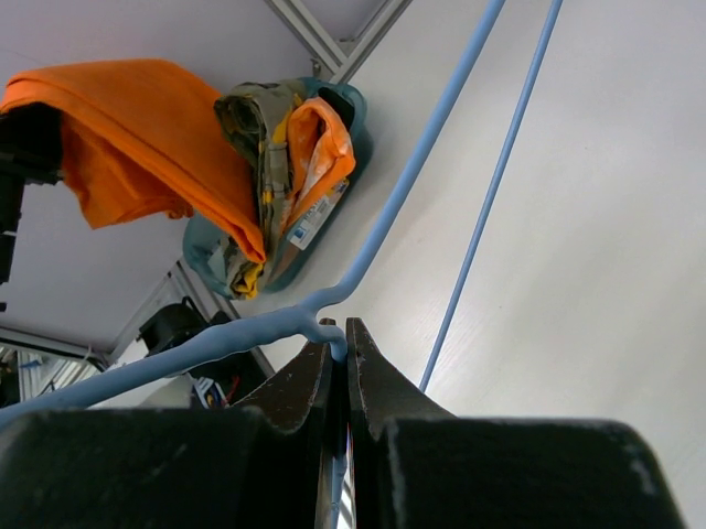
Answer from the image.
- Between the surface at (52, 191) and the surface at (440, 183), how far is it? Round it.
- 60cm
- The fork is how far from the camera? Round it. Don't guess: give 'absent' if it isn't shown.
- absent
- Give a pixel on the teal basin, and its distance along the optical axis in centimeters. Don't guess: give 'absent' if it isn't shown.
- (210, 248), 76cm
